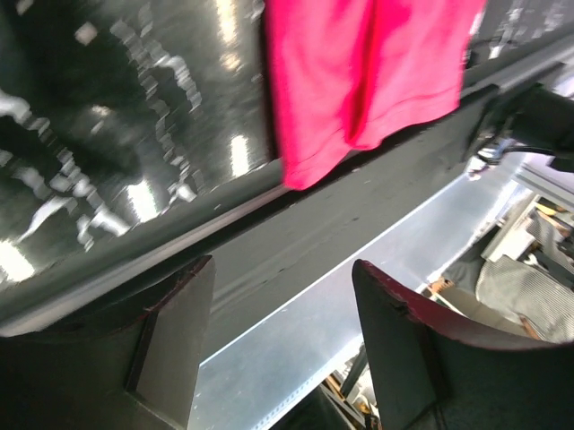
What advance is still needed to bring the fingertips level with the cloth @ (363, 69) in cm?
9.9 cm

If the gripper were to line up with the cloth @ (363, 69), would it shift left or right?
right

